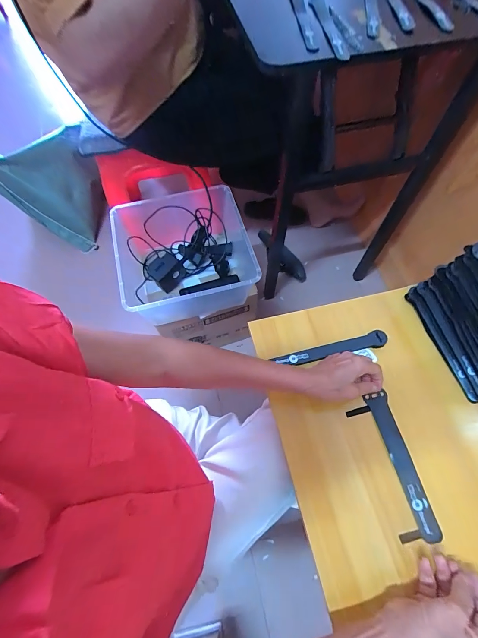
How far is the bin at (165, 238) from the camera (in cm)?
76.5
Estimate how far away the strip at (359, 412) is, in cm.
46.1
